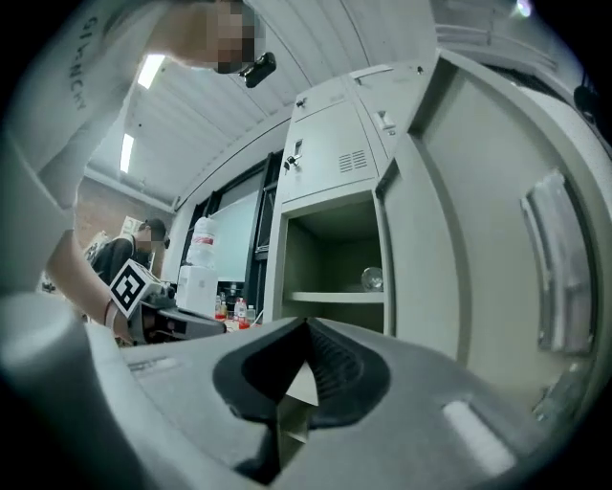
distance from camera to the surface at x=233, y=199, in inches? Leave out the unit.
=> 93.9
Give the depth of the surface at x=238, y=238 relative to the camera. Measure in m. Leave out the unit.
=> 1.847
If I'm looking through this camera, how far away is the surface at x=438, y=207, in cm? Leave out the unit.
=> 11.4
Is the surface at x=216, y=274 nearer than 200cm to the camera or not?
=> Yep.
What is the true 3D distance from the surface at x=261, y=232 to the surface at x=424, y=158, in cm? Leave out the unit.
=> 156.5
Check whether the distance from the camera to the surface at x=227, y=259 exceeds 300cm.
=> Nope.
